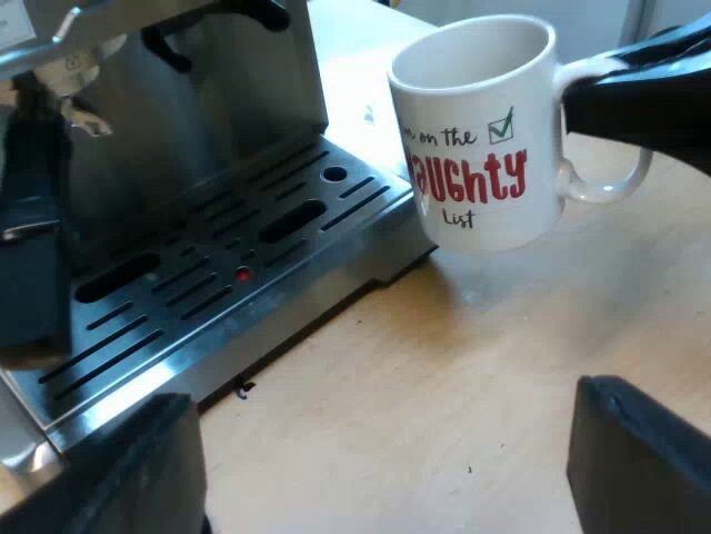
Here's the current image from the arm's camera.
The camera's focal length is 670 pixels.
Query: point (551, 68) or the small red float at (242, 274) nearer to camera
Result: point (551, 68)
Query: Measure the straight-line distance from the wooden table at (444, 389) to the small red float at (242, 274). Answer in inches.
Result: 5.7
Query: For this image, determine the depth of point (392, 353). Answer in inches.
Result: 17.4
